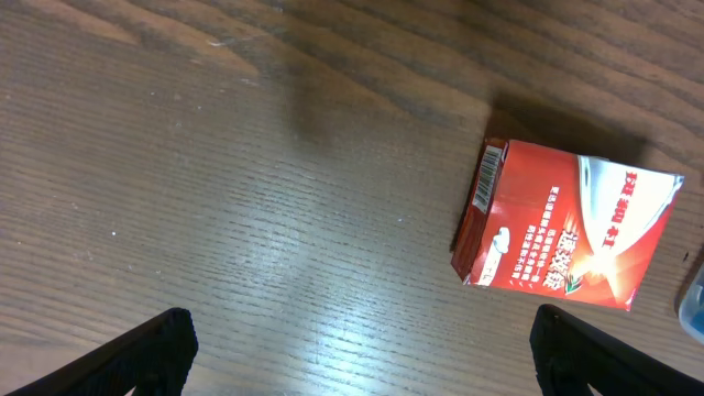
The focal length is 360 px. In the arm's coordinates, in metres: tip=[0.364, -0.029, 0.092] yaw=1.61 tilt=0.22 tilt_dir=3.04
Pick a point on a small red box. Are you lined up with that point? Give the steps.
Small red box: at (568, 215)
Going straight down, the gripper lands at: (347, 215)
Offset right in the image ≈ 0.100 m
Offset up in the image ≈ 0.012 m
Image right, in the arm's axes = (cos(yaw), sin(yaw)) = (cos(1.61), sin(1.61)) = (-0.039, 0.999)
Image up, in the arm's axes = (-sin(yaw), cos(yaw)) = (-0.999, -0.039)
Move = offset right × image right + offset up × image up = 0.100 × (-0.039, 0.999) + 0.012 × (-0.999, -0.039) = (-0.016, 0.099) m
Target = tip + move = (0.364, -0.029) + (-0.016, 0.099) = (0.348, 0.070) m
Length of the move = √((-0.016)² + 0.099²) = 0.100 m
Lined up (within 0.02 m)? 0.100 ≥ 0.02, so no
